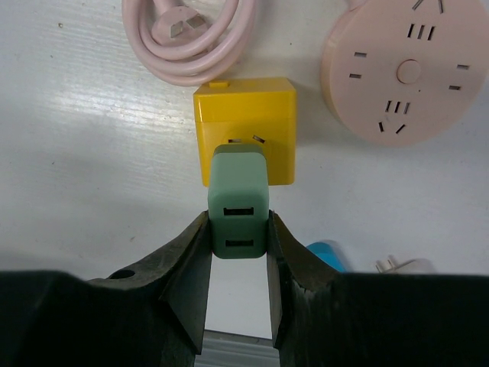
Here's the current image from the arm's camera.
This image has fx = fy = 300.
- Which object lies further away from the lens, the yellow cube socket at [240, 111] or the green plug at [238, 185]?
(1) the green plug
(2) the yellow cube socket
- (2)
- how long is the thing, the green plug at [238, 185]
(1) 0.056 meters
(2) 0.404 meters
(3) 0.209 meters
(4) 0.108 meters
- (1)
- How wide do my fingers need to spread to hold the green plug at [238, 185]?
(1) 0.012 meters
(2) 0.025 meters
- (2)
